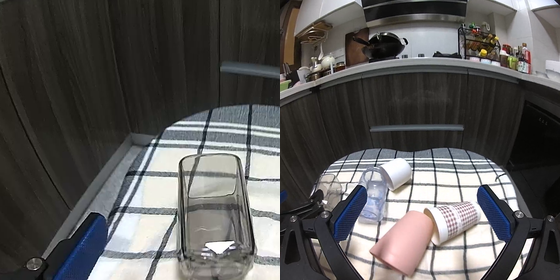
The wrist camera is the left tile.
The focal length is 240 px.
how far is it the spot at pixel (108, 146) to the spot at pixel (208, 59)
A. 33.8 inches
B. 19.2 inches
B
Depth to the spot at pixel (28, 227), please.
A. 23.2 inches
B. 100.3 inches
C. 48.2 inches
A
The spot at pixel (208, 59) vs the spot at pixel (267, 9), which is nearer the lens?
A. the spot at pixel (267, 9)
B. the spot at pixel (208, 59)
A
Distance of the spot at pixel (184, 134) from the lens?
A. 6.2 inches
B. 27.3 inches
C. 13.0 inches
C
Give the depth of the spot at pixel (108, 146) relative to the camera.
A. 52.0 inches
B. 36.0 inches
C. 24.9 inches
B
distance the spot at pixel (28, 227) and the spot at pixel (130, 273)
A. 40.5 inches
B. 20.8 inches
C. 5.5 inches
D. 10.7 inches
B
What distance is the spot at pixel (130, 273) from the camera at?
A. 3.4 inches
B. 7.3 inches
B
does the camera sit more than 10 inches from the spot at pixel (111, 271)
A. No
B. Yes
A
